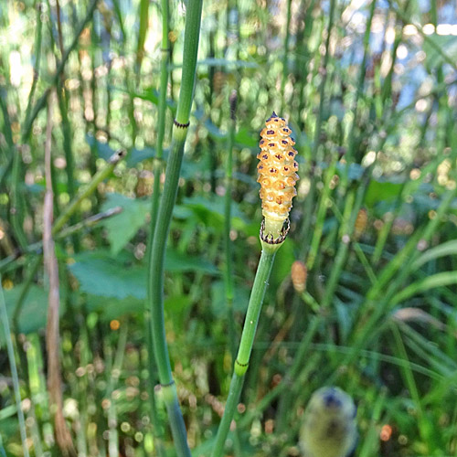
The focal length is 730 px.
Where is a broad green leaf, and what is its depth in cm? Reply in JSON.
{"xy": [127, 273], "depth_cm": 28.7}
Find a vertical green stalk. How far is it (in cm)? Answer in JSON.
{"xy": [228, 226], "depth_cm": 24.3}
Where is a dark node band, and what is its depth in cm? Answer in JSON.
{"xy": [271, 236], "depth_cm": 15.6}
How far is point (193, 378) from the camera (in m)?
0.36
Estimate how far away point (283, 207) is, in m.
0.15
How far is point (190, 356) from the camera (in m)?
0.35
